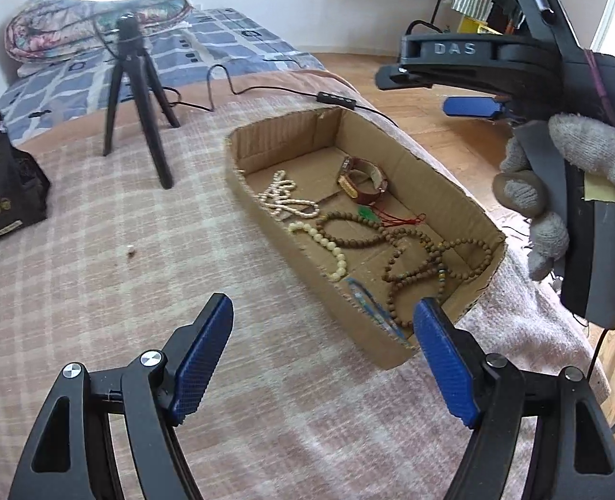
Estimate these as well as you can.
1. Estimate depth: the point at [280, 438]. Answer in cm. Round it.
18 centimeters
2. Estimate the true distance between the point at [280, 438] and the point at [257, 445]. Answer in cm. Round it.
2 centimeters
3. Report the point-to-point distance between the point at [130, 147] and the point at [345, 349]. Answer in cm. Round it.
37 centimeters
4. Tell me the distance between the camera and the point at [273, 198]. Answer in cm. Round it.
30 centimeters
